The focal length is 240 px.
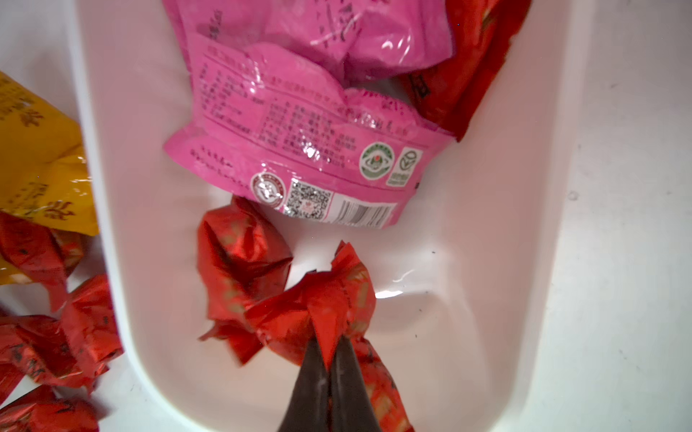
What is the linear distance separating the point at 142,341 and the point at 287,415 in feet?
0.308

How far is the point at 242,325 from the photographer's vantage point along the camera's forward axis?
0.117 metres

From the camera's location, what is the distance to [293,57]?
0.289ft

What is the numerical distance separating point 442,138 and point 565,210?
0.090 meters

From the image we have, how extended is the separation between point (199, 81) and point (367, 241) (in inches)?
4.41

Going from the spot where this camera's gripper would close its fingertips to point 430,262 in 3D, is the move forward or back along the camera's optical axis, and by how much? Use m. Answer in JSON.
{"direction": "forward", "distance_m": 0.051}

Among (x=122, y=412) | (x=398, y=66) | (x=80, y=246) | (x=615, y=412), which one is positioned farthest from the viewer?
(x=122, y=412)

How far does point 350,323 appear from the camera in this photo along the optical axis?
0.312 feet

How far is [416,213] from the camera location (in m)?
0.143

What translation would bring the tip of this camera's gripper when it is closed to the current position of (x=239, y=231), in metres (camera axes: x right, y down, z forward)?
(-0.049, -0.043, 0.028)

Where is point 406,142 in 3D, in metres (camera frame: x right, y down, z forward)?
(0.028, -0.027, 0.096)

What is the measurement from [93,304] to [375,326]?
18.3 centimetres

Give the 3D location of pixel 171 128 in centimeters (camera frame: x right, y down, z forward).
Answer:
(-8.0, -4.0, 11.8)

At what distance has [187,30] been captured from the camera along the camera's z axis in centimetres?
10.4

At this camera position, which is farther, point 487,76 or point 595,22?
point 595,22

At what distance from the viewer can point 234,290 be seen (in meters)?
0.118

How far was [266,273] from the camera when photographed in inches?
5.20

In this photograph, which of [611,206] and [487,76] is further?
[611,206]

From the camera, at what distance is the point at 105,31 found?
94mm

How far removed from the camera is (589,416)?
14.7cm

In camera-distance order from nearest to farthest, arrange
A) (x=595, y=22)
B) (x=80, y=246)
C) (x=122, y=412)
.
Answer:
1. (x=595, y=22)
2. (x=80, y=246)
3. (x=122, y=412)

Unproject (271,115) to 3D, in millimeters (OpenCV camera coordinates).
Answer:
(-25, -36, 92)

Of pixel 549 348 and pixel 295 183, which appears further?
pixel 549 348

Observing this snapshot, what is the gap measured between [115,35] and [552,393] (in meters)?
0.282

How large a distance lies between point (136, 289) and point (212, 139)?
0.075 m

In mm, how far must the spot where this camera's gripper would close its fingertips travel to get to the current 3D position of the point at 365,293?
25

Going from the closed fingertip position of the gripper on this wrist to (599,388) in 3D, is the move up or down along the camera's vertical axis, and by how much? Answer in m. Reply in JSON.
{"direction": "down", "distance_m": 0.045}
